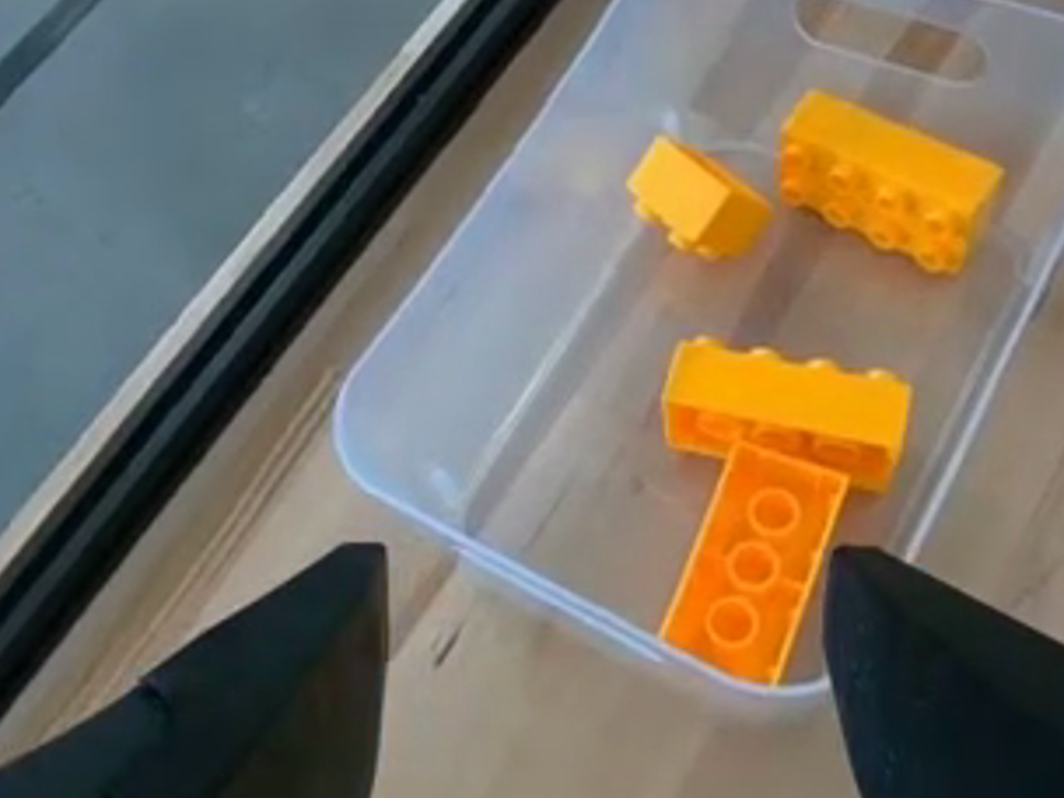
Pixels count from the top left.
required jaw opening for the yellow-orange block at x=883, y=180 (centimetres): 3
the yellow-orange block at x=883, y=180 measured length (centimetres): 7
range to the yellow block at x=698, y=201 (centimetres): 34
the yellow block at x=698, y=201 maximum length (centimetres): 4
d(the yellow-orange block at x=883, y=180, the yellow block at x=698, y=201) (centimetres): 6
